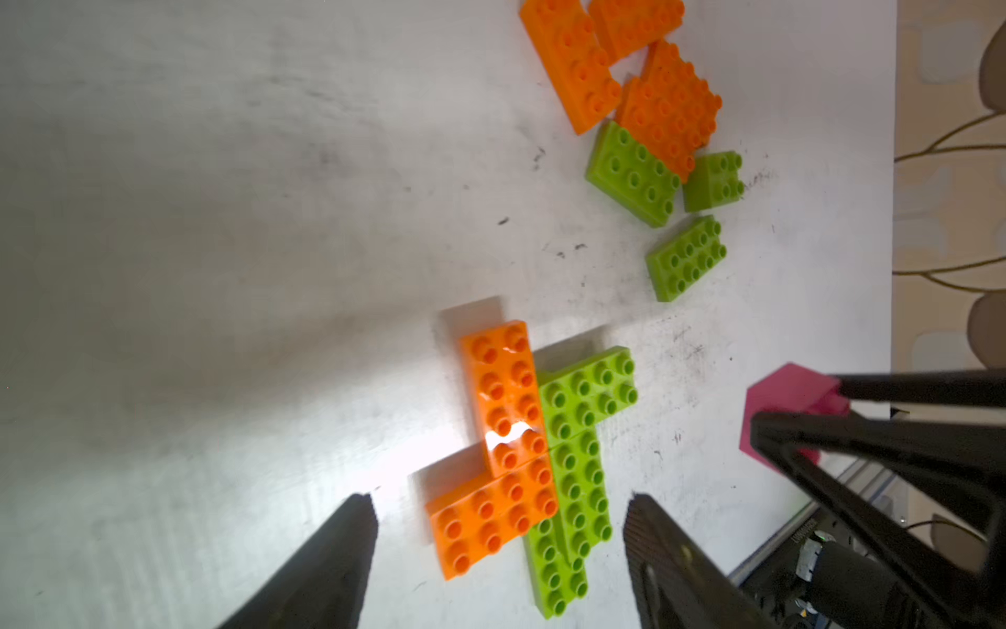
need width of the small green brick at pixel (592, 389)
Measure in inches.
1.2 inches
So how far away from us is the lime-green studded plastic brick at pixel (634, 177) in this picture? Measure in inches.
7.9 inches
